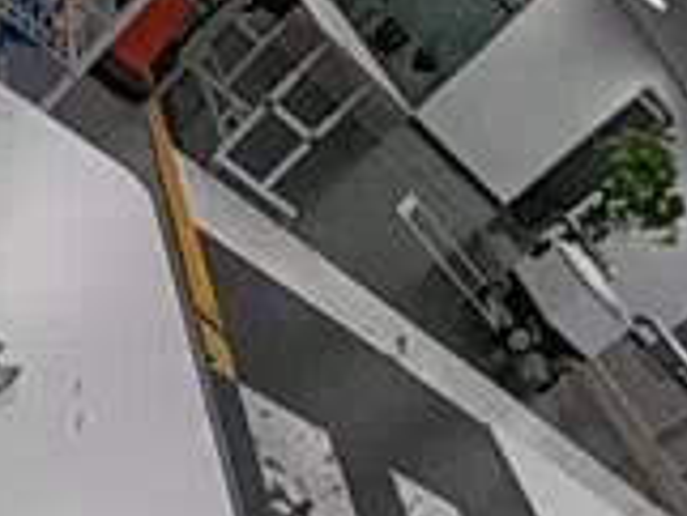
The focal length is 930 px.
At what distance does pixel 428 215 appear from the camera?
22.202 ft

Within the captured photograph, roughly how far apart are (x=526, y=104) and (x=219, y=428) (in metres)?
6.194

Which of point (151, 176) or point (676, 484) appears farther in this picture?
point (676, 484)

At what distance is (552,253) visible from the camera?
576.7 centimetres

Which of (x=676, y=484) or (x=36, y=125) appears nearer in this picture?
(x=36, y=125)

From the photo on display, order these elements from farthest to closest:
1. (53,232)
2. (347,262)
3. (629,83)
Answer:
(629,83) > (347,262) > (53,232)

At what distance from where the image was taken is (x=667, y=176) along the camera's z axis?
25.812ft

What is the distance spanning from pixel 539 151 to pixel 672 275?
5.016 ft

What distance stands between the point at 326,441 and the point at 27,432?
2.304 meters

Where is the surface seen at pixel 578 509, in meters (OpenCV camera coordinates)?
(0.360, 0.395, 1.464)

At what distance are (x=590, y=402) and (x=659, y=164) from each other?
2.213 metres

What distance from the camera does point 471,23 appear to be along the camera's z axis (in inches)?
309.58

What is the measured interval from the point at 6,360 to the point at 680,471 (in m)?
7.146

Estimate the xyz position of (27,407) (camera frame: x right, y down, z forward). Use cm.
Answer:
(-20.1, 9.5, 56.6)

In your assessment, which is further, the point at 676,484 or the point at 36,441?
the point at 676,484

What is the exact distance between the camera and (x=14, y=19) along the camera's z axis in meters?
1.371

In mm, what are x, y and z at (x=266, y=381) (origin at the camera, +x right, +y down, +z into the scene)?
(-239, 377, 2784)

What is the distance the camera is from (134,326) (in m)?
0.753

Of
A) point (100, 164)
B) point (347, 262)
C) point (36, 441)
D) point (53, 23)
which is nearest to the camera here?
point (36, 441)

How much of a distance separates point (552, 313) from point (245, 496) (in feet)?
12.027

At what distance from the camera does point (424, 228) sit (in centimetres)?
657.9

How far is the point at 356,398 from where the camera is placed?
3259 millimetres

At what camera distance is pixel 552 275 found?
5.664 m
